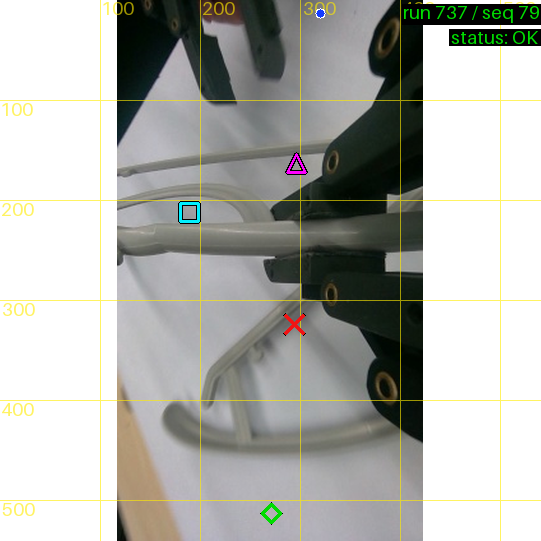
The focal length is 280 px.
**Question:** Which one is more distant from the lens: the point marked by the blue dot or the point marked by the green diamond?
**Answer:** point marked by the blue dot

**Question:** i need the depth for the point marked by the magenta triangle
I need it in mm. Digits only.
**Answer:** 215

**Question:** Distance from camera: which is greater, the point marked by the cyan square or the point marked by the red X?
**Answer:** point marked by the cyan square

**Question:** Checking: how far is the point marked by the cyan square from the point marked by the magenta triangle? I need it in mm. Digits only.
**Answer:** 116

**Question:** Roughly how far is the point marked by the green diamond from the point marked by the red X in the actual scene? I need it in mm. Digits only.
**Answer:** 125

